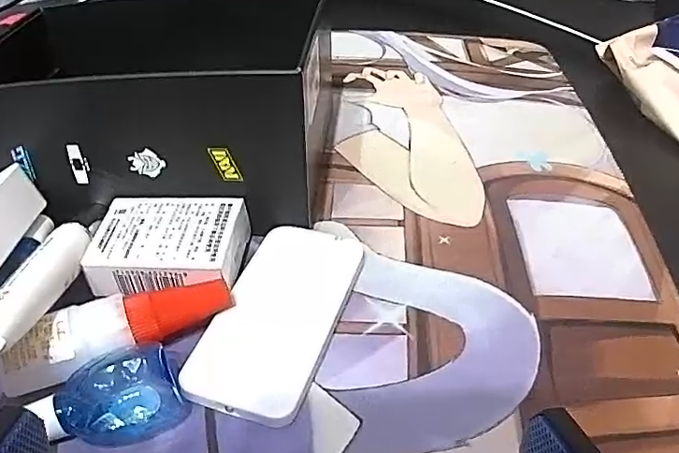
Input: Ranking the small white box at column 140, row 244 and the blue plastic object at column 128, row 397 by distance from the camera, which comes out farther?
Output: The small white box.
